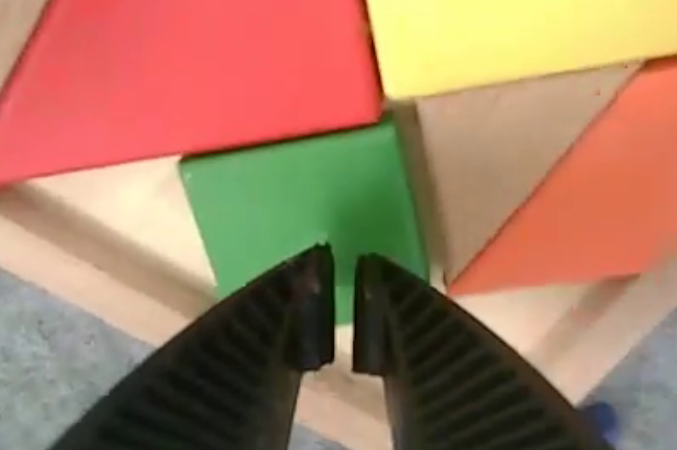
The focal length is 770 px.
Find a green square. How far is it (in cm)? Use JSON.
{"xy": [266, 201], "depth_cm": 12.5}
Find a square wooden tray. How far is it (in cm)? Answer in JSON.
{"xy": [72, 236], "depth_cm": 13.7}
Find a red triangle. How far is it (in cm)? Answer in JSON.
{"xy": [202, 29], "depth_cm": 11.4}
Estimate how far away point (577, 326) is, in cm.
13.7
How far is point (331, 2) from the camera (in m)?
0.111
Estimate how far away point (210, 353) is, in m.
0.098
